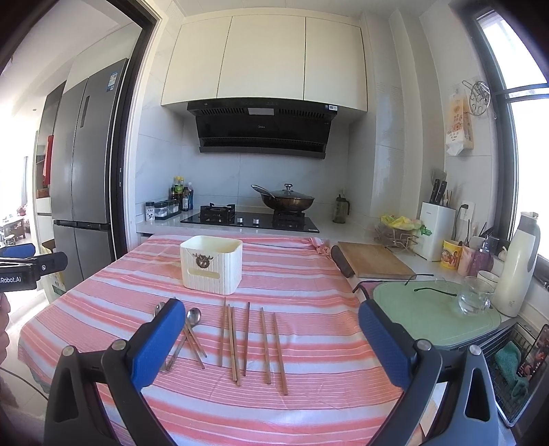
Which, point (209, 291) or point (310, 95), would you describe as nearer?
point (209, 291)

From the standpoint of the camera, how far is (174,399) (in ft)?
0.734

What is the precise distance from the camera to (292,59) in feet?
2.975

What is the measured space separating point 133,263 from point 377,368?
803mm

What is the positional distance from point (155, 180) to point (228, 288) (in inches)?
38.88

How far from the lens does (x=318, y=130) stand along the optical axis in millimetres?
1201

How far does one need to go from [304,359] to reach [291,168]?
1.323m

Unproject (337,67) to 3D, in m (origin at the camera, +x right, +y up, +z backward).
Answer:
(0.394, 1.009, -0.907)

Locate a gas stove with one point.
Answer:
[250,219]

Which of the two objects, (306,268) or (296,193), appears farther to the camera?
(296,193)

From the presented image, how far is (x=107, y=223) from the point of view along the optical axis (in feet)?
3.091

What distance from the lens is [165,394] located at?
0.748 ft

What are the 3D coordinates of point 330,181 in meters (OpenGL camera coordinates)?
(0.434, 0.406, -1.457)

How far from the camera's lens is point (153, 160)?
42.98 inches

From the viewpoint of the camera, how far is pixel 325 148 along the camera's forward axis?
1.300 metres

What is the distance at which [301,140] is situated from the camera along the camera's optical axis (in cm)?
126.3

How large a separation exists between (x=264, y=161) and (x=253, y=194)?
253 mm

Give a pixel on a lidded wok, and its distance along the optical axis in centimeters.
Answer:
(288, 200), 111.0 centimeters

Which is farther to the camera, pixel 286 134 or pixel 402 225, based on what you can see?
pixel 286 134
